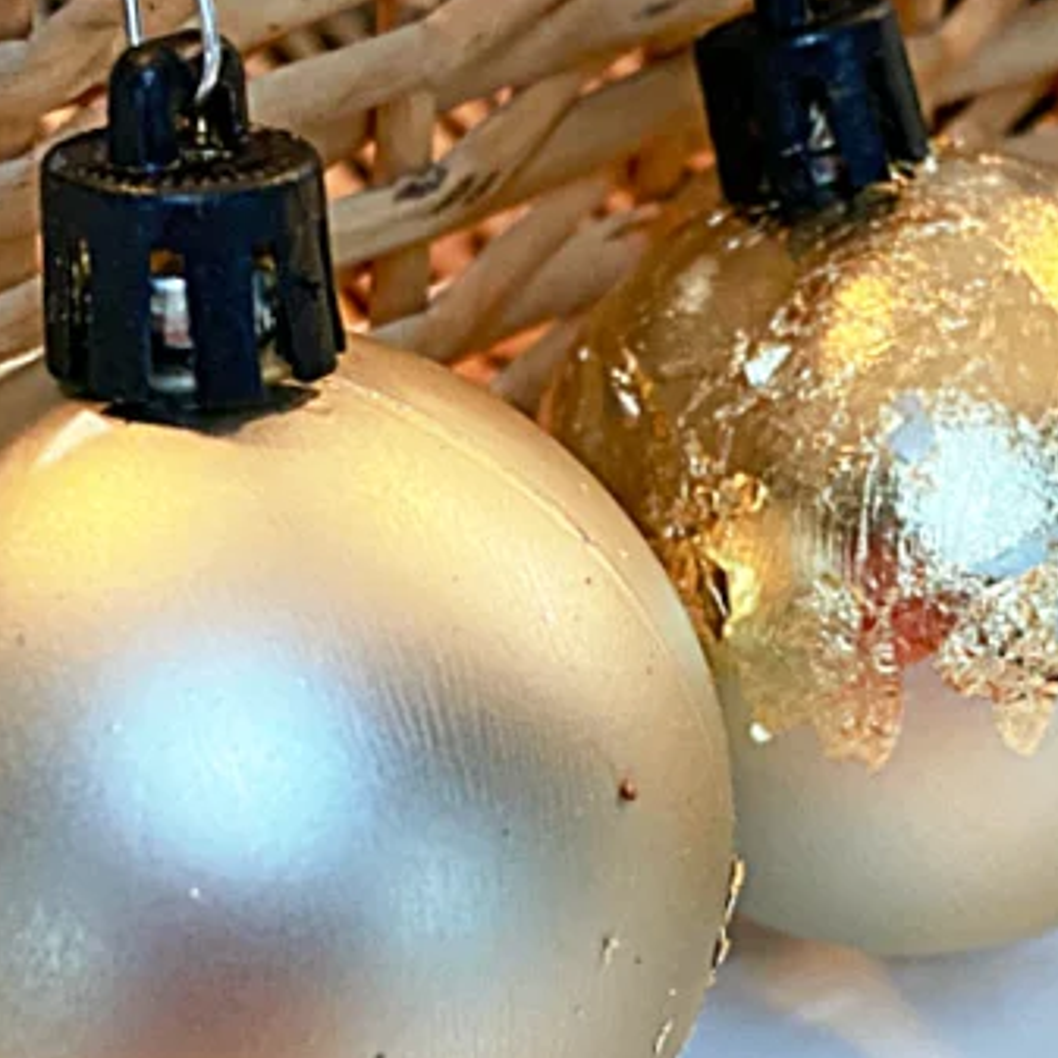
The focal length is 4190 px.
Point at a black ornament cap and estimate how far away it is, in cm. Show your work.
Location: (186, 249)
Edge pixels: (158, 39), (208, 412)
Size in the image = √((208 - 158)² + (412 - 39)²) = 376 px
Physical size ≈ 1.9 cm
Distance = focal length × physical size / size in the image = 4190 × 1.9 / 376 = 21.2 cm
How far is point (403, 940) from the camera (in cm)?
20.0
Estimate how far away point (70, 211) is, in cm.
21.0
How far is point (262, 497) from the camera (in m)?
0.204
